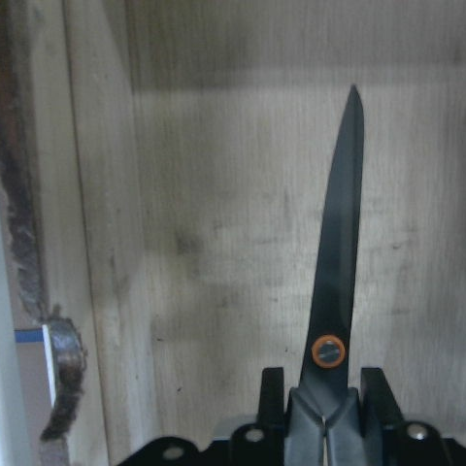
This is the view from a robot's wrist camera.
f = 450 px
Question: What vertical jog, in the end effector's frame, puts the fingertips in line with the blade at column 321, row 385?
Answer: 1.2 cm up

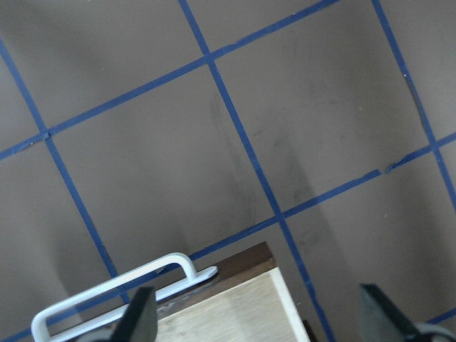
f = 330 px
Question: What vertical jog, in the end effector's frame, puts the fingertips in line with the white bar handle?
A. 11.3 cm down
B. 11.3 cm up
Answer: A. 11.3 cm down

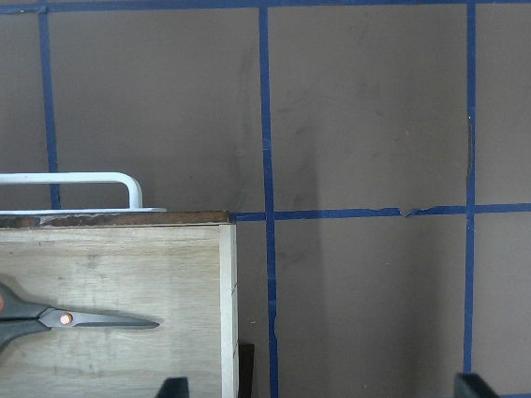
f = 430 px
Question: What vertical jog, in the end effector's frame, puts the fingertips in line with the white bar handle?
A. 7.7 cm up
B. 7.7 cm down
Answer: A. 7.7 cm up

